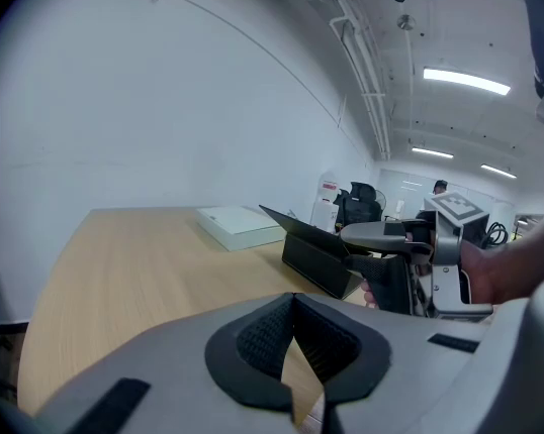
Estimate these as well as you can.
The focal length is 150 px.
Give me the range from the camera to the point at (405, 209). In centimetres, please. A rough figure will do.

358

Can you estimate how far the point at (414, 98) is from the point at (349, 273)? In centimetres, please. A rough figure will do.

442

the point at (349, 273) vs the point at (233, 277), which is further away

point at (233, 277)

